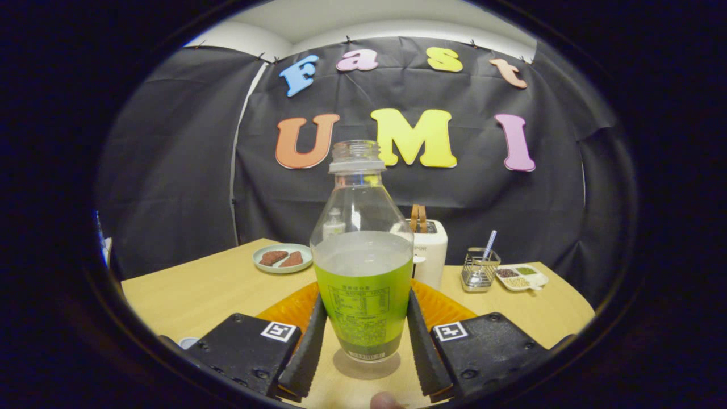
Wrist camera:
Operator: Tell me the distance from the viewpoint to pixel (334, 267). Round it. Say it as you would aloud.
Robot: Four inches
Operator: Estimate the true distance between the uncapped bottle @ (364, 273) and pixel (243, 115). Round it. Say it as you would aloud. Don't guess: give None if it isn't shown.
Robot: Forty-eight inches
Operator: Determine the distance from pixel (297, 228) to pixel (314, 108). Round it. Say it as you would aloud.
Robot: Twenty-five inches
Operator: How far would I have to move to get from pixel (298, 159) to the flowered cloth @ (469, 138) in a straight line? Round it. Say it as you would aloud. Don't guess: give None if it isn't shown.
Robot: None
